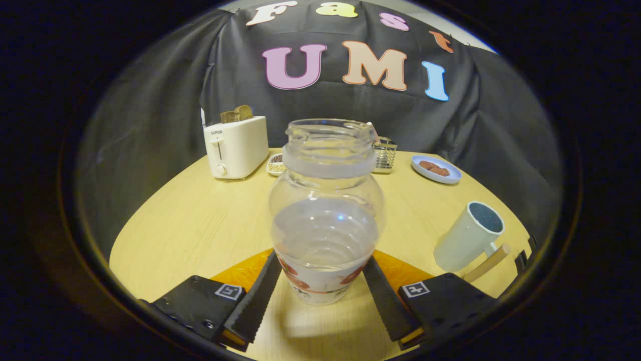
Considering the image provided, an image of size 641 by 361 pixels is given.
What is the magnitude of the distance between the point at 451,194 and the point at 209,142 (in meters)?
0.659

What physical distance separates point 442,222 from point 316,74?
0.789 meters

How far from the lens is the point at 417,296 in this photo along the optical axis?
0.055 m

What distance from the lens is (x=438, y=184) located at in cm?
42.2

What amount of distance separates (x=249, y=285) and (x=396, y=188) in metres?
0.386

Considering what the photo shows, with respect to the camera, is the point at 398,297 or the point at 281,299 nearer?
the point at 398,297

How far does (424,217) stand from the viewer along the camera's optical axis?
28.0 cm

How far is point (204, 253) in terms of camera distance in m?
0.174

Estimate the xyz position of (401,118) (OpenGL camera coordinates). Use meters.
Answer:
(0.390, 0.401, -0.702)

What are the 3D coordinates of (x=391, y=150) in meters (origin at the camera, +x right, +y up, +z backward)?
(0.190, 0.118, -0.428)

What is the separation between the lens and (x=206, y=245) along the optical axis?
190 millimetres

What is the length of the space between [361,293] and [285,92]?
2.714 ft

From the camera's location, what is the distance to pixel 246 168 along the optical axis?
0.379 meters

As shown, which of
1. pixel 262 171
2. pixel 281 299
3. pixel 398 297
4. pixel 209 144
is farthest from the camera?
pixel 262 171

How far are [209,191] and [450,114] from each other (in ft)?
3.880

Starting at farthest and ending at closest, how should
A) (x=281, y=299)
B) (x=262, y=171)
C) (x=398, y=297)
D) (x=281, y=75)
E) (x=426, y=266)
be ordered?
(x=281, y=75) > (x=262, y=171) > (x=426, y=266) > (x=281, y=299) > (x=398, y=297)

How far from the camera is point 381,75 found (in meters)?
0.578

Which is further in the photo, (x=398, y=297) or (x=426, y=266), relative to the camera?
(x=426, y=266)

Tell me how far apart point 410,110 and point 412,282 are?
0.883 metres

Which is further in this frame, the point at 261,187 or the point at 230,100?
the point at 230,100

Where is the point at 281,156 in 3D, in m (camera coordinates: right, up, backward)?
(-0.134, 0.107, -0.488)

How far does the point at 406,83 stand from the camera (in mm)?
594

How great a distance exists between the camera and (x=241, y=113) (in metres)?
0.362
